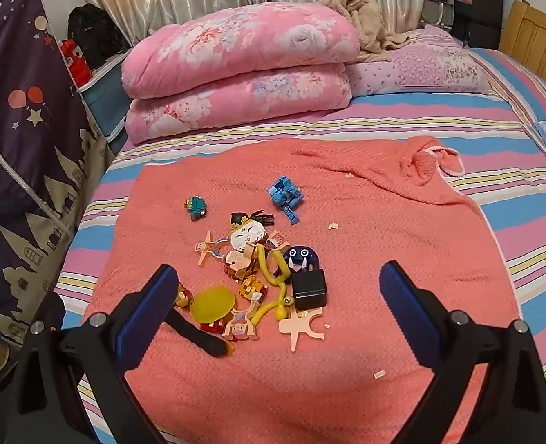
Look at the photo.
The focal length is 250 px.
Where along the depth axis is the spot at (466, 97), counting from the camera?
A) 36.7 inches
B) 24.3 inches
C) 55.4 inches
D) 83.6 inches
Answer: B
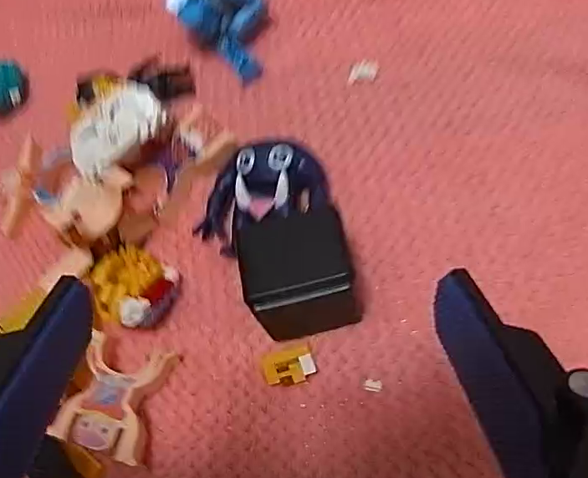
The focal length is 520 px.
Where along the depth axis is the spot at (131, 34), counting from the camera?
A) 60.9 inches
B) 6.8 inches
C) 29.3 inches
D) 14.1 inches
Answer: D
